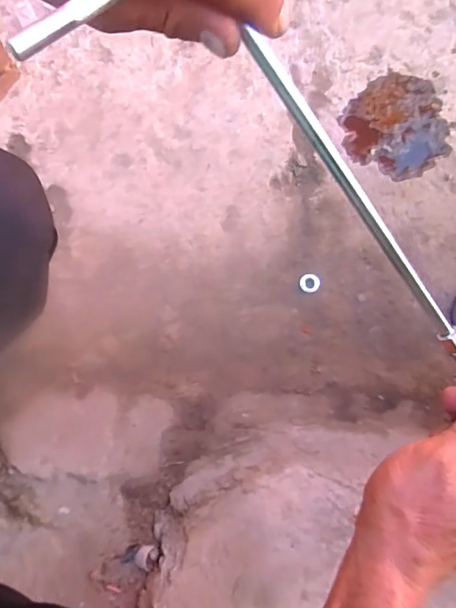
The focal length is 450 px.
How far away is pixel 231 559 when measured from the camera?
0.533 meters

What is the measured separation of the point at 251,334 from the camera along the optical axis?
662 millimetres

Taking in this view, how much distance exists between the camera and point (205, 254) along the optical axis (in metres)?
0.690

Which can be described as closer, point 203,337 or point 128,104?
point 203,337

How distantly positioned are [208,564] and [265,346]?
0.937ft

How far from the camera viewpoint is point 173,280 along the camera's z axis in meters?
0.684

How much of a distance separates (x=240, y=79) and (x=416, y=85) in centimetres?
29.7

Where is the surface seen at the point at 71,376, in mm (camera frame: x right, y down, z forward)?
(-217, 101, 631)

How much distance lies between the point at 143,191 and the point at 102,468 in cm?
40.9

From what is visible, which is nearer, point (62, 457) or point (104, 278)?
point (62, 457)

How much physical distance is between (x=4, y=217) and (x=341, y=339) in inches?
19.03

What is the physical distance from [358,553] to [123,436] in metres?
0.426

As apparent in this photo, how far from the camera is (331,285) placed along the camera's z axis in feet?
2.259

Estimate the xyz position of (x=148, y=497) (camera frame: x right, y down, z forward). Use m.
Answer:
(-0.103, 0.250, 0.586)

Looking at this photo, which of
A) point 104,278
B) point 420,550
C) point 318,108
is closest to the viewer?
point 420,550

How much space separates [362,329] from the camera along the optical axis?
67.7cm

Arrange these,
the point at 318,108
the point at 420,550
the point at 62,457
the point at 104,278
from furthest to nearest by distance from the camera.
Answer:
the point at 318,108
the point at 104,278
the point at 62,457
the point at 420,550

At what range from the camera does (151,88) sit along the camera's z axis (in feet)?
2.478

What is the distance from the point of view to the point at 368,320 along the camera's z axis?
2.236ft

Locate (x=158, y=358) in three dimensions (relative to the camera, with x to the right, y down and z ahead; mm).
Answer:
(-99, 77, 644)

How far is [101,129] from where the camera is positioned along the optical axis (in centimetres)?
74.0

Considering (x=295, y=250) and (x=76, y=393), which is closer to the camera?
(x=76, y=393)

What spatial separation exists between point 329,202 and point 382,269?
134mm
